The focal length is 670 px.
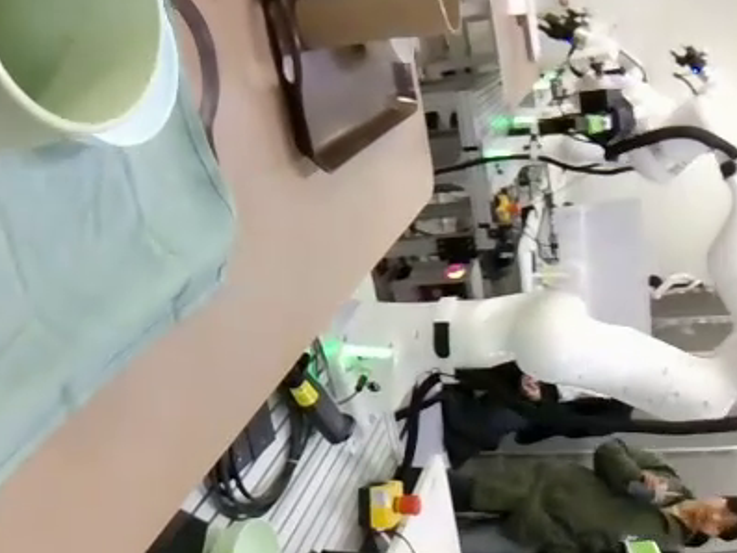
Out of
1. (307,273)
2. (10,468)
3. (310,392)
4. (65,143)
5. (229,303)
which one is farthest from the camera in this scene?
(310,392)

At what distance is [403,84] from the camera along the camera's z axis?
995 mm

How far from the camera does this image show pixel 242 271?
22.66 inches

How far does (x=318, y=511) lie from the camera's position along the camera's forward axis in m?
1.018

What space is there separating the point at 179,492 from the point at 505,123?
8.335 ft

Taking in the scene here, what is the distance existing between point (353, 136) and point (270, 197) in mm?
207

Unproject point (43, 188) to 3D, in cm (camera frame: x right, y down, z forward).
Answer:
(-18.8, -5.5, 35.9)

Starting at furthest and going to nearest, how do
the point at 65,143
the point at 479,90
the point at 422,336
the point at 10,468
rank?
1. the point at 479,90
2. the point at 422,336
3. the point at 65,143
4. the point at 10,468

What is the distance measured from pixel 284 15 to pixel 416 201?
0.481m

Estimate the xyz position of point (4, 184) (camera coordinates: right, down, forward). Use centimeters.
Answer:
(-19.9, -5.5, 33.1)

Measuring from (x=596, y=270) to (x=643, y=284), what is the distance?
0.663 feet

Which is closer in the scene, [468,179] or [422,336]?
[422,336]

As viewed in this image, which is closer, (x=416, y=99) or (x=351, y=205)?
(x=351, y=205)

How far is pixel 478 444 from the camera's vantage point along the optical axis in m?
2.778

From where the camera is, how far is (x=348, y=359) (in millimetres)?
1065

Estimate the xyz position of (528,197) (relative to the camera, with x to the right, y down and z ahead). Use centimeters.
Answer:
(70.9, -36.3, 293.7)

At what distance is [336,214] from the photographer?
77.0cm

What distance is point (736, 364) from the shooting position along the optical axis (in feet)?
3.028

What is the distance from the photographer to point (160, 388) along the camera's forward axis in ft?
1.510

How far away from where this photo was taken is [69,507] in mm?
364

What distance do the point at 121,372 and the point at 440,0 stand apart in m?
0.447

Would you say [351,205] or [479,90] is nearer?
[351,205]

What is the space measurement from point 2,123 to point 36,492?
247 millimetres
